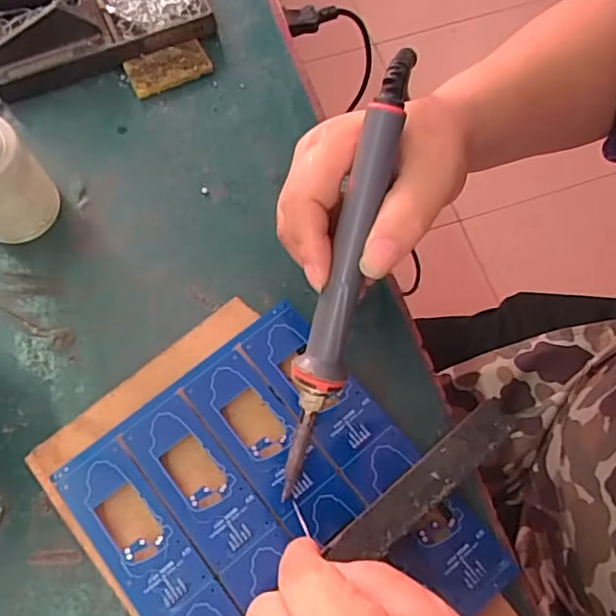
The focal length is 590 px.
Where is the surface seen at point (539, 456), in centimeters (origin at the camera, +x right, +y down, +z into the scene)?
(18.5, 11.9, 47.5)

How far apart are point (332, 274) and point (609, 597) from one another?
0.286 meters

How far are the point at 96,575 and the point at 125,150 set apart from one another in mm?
265

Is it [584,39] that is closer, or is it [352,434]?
[352,434]

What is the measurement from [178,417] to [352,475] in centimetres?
10.1

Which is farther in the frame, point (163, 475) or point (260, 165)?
point (260, 165)

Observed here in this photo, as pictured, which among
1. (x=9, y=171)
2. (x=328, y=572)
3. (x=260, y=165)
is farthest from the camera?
(x=260, y=165)

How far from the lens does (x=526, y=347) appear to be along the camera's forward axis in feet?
1.639

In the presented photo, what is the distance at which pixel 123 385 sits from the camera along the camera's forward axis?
0.341m

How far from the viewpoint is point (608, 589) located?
0.376m

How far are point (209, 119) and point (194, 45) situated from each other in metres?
0.060

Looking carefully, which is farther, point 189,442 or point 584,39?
point 584,39

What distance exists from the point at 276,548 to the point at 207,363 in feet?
0.352

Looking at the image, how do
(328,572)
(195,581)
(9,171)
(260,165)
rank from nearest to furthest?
(328,572) → (195,581) → (9,171) → (260,165)

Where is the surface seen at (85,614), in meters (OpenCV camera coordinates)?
(-0.115, 0.158, 0.302)

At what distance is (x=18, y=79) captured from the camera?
40.4 cm

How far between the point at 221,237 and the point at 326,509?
178 millimetres

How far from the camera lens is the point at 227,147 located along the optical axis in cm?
40.4

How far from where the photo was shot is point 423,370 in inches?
13.88

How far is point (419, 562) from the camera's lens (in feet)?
1.003

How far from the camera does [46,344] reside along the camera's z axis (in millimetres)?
353

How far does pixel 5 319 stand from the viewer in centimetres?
35.8

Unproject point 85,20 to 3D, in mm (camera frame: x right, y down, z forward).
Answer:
(-150, -194, 400)
